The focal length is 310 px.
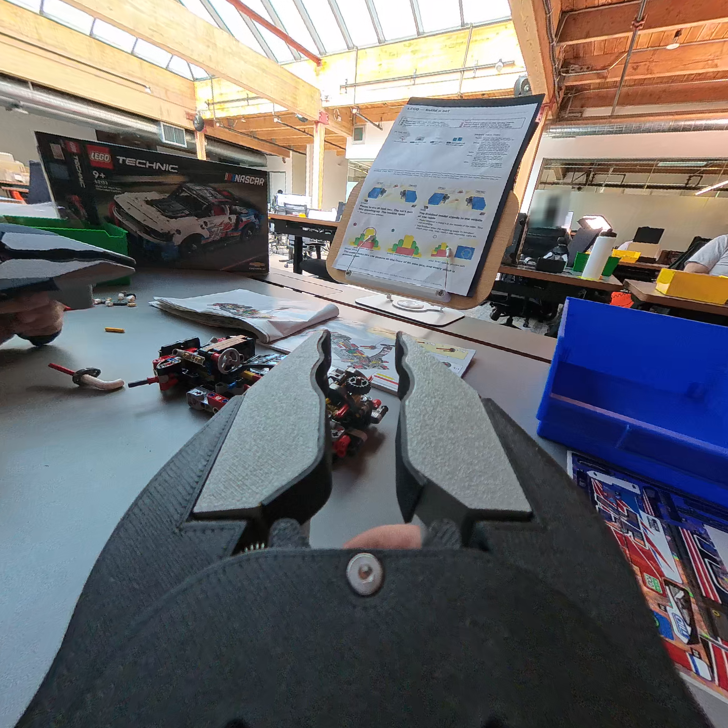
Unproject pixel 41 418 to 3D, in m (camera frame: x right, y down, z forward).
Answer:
(-0.262, 0.044, 0.248)

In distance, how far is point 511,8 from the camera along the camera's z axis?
118.72 inches

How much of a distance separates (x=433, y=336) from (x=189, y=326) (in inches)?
15.79

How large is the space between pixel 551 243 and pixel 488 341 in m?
1.835

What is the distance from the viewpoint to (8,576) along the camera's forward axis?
147mm

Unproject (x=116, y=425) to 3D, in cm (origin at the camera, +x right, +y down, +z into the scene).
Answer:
(-20.2, 5.0, 25.0)

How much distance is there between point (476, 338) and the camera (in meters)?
0.567

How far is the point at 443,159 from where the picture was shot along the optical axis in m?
0.611

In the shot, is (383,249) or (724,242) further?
(724,242)

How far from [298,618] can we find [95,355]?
42.9 centimetres

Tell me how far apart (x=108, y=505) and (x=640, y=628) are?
24.7cm

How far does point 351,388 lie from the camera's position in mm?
243

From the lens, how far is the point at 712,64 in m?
4.047

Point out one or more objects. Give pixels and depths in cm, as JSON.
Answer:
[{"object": "sticker sheet", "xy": [650, 551], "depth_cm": 19.9}, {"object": "blue bin", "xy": [638, 378], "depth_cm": 45.6}, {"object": "wooden stand", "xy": [491, 267], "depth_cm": 53.5}, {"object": "car", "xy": [213, 366], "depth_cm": 27.7}, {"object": "green bin", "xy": [98, 236], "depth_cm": 55.8}, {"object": "small geared sub-assembly", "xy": [354, 397], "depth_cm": 24.4}]

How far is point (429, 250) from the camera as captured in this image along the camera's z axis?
0.576 meters

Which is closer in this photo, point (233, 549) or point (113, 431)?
point (233, 549)

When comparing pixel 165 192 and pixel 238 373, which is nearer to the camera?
pixel 238 373

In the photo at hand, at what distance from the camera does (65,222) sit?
2.180ft
